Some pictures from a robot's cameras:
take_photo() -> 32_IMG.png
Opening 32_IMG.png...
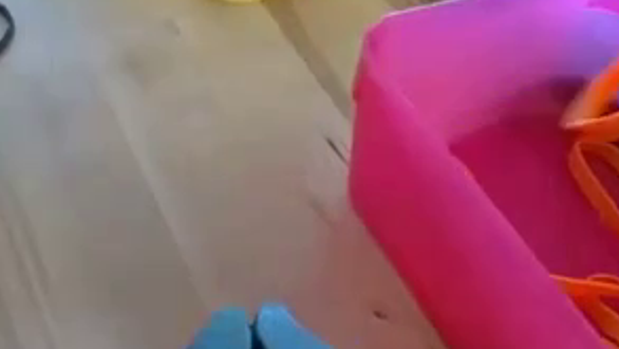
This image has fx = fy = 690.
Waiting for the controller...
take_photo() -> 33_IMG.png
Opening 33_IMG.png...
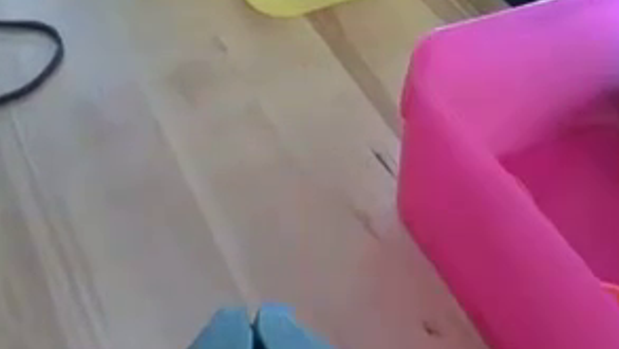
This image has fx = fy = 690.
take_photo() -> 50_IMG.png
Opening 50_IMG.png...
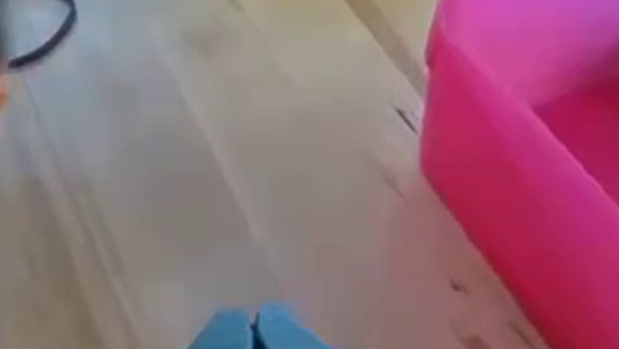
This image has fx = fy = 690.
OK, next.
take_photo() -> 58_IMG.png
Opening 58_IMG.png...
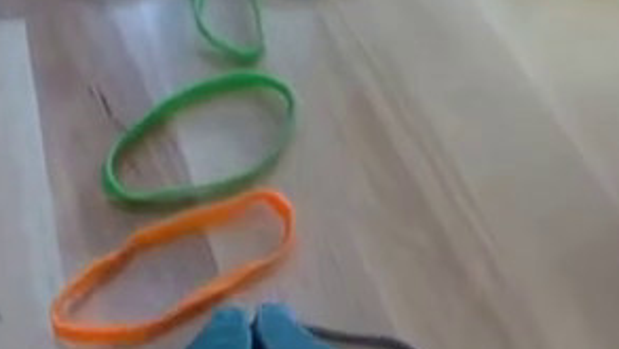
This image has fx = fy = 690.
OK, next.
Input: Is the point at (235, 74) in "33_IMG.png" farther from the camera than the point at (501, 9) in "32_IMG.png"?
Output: yes
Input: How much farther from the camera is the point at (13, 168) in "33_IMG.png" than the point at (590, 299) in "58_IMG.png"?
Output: 4 cm
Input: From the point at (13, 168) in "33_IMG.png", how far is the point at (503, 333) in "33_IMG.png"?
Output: 19 cm
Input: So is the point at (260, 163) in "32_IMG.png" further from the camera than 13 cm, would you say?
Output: yes
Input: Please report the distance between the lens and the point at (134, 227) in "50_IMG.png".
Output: 24 cm
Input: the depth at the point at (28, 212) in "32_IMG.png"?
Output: 24 cm
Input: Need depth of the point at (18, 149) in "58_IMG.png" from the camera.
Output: 21 cm
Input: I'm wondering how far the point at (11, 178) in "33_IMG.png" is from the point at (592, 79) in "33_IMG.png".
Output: 23 cm
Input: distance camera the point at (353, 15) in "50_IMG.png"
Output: 31 cm
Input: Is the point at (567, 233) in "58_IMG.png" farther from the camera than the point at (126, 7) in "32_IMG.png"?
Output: no
